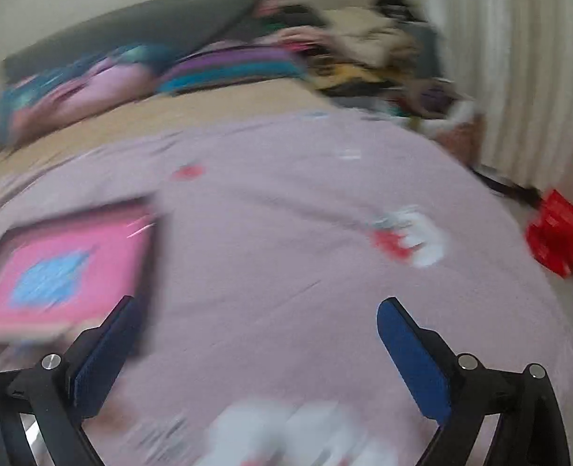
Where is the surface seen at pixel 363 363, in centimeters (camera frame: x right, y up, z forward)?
(6.3, -10.4, 21.0)

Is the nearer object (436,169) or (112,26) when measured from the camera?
(436,169)

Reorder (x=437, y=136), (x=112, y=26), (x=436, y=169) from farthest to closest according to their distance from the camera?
(x=112, y=26) > (x=437, y=136) > (x=436, y=169)

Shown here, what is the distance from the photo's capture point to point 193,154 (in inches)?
20.67

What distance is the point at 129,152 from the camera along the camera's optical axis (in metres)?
0.57

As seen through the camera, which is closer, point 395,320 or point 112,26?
point 395,320

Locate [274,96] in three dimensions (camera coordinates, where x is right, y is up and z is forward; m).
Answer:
(-0.031, 0.444, 0.871)

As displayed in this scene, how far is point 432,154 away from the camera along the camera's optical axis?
0.43 m

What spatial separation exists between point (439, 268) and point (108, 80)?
1.41 metres

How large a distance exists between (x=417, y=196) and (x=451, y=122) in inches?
43.17

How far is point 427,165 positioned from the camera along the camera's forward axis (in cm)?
40.9

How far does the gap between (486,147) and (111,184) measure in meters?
1.56

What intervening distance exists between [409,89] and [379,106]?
0.21m

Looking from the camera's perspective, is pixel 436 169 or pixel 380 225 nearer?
pixel 380 225

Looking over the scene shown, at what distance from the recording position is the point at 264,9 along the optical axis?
1.54m

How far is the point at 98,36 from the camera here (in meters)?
1.35

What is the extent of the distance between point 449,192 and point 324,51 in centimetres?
141.0

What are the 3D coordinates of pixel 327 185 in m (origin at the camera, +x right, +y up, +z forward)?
(0.058, 0.065, 0.397)

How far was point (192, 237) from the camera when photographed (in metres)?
0.34

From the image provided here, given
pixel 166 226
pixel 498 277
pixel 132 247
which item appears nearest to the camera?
pixel 498 277

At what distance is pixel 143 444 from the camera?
6.11 inches

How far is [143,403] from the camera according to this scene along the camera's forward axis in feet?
0.60

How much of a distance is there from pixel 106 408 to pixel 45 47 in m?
2.45
